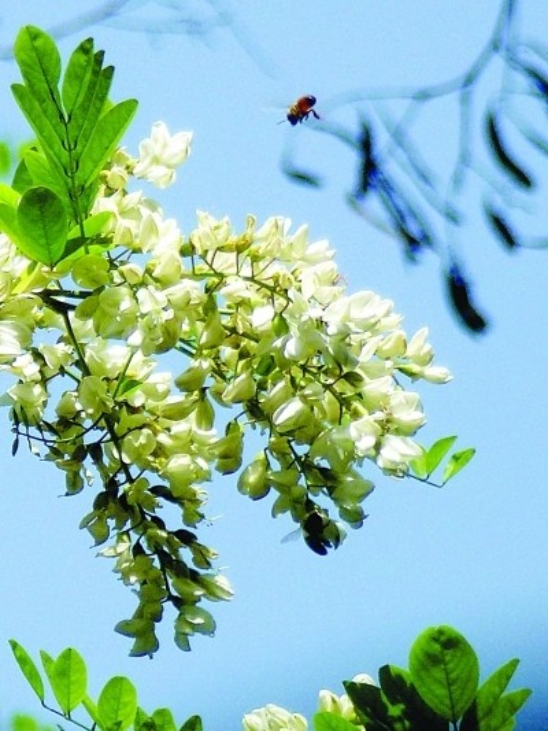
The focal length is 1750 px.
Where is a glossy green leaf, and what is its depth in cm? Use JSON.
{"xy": [43, 129], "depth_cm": 72.7}
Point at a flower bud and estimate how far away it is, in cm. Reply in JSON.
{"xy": [255, 479], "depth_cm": 81.2}
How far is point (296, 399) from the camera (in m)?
0.774
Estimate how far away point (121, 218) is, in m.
0.776
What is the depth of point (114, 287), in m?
0.759
